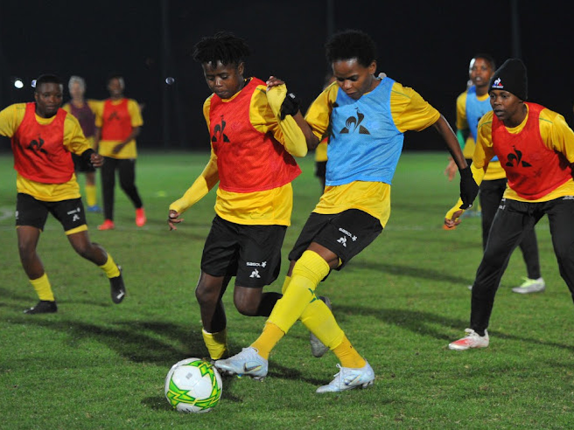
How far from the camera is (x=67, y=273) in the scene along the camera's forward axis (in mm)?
16629

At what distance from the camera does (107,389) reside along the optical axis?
905cm

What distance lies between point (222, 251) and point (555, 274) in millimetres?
7282

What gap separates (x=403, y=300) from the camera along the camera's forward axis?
13850 mm

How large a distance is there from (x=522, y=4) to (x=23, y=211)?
42.7m

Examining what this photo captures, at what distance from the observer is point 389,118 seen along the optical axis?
8.98m

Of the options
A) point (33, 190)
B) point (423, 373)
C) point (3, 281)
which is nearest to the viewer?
point (423, 373)

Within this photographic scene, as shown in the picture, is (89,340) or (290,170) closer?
(290,170)

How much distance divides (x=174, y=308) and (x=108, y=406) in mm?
4880

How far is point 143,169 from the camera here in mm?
45350

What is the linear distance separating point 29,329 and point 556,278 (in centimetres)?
568

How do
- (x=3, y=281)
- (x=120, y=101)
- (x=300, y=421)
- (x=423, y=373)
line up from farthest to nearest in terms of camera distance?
(x=120, y=101) > (x=3, y=281) > (x=423, y=373) > (x=300, y=421)

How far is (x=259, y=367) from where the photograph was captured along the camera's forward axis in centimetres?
777

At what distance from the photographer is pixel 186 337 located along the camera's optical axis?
37.3 feet

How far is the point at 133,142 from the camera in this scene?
2355 centimetres

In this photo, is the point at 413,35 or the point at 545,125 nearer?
the point at 545,125

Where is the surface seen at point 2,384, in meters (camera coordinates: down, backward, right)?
(0.95, -9.26, -1.60)

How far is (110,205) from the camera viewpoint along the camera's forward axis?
75.9 feet

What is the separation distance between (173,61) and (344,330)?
1971 inches

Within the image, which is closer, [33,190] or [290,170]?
[290,170]

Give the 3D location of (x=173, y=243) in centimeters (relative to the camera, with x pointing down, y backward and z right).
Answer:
(35, -2060, -141)

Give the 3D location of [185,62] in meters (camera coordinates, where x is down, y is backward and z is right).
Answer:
(-5.65, -61.16, -3.74)

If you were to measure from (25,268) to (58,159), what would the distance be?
912 millimetres
